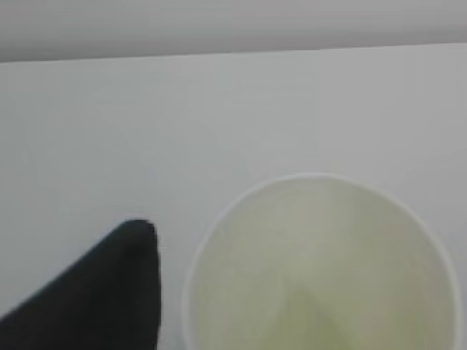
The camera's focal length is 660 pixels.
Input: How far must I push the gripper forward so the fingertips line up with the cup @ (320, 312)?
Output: roughly 11.7 cm
